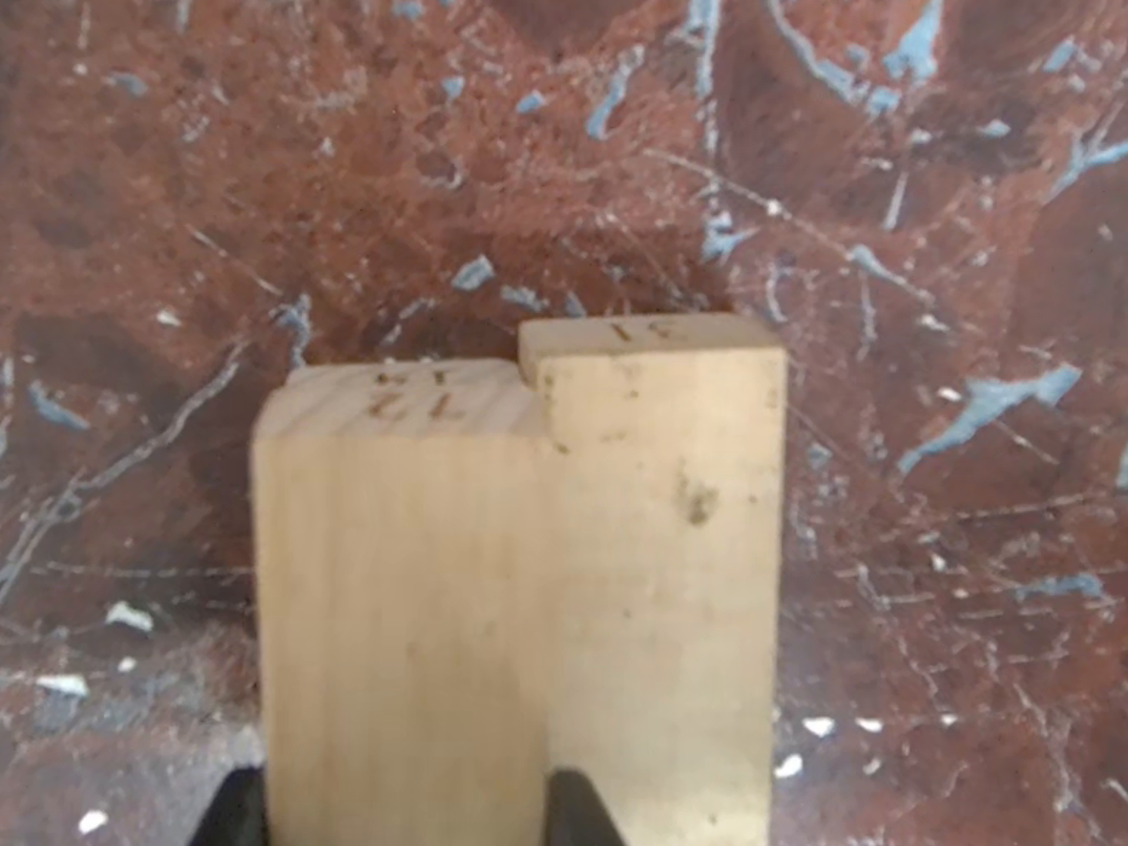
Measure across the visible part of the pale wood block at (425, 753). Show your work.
Real span ≈ 2.4 cm
Opposite edges: (268, 759), (545, 750)
Apparent span = sqrt((545 - 268)^2 + (759 - 750)^2) = 277 px
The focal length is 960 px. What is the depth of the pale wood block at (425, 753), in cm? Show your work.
Depth = focal length * real span / apparent span = 960 * 2.4 / 277 = 8.3 cm
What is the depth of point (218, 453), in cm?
10.8
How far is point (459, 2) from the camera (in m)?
0.100
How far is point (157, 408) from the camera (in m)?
0.107
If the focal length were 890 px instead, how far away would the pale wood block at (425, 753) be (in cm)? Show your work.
Depth = focal length * real span / apparent span = 890 * 2.4 / 277 = 7.7 cm
